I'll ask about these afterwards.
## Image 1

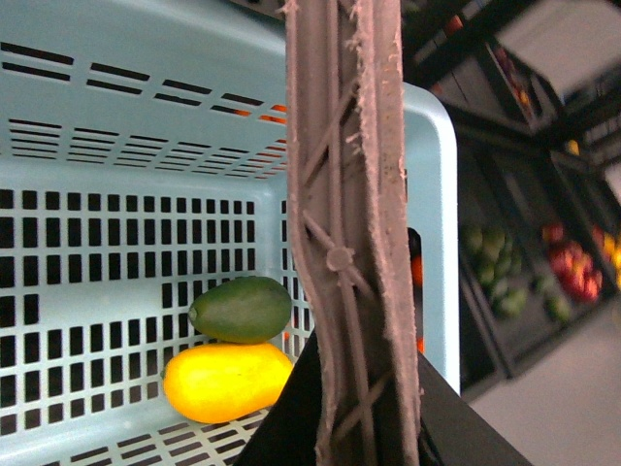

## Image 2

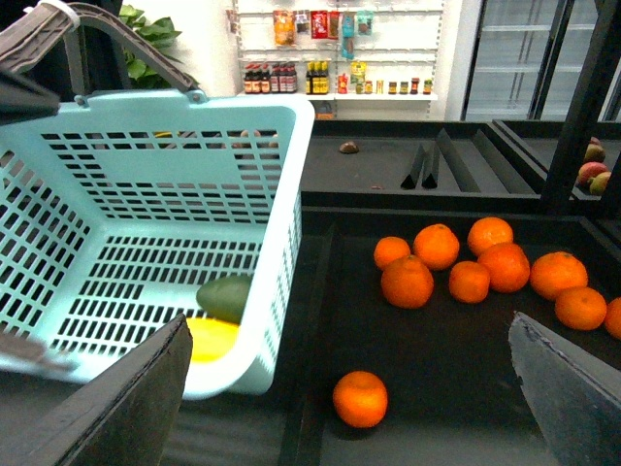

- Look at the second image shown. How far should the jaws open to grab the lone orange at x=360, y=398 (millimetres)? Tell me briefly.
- Something like 76 millimeters.
